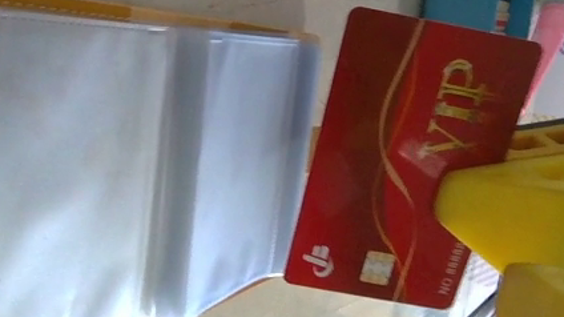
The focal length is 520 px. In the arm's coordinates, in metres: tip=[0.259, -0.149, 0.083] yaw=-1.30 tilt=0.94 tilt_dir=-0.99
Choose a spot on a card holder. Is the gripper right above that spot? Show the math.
Card holder: pixel (132, 168)
Spot straight below the gripper: (52, 212)
Offset right in the image: about 0.027 m
Offset up in the image: about 0.004 m
Image right, in the arm's axes = (cos(yaw), sin(yaw)) = (cos(-1.30), sin(-1.30)) = (0.267, -0.964)
Image up, in the arm's axes = (-sin(yaw), cos(yaw)) = (0.964, 0.267)
Move = offset right * image right + offset up * image up = 0.027 * (0.267, -0.964) + 0.004 * (0.964, 0.267) = (0.011, -0.025) m
New position = tip + move = (0.259, -0.149) + (0.011, -0.025) = (0.270, -0.174) m
Distance to move = sqrt(0.011^2 + (-0.025)^2) = 0.027 m
Lined up (within 0.02 m)? 0.027 >= 0.02, so no
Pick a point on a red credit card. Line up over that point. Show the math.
Red credit card: pixel (427, 95)
Spot straight below the gripper: (52, 212)
Offset right in the image: about 0.078 m
Offset up in the image: about 0.024 m
Image right, in the arm's axes = (cos(yaw), sin(yaw)) = (cos(-1.30), sin(-1.30)) = (0.267, -0.964)
Image up, in the arm's axes = (-sin(yaw), cos(yaw)) = (0.964, 0.267)
Move = offset right * image right + offset up * image up = 0.078 * (0.267, -0.964) + 0.024 * (0.964, 0.267) = (0.044, -0.069) m
New position = tip + move = (0.259, -0.149) + (0.044, -0.069) = (0.303, -0.218) m
Distance to move = sqrt(0.044^2 + (-0.069)^2) = 0.082 m
Lined up before the move (within 0.02 m)? 0.082 >= 0.02, so no
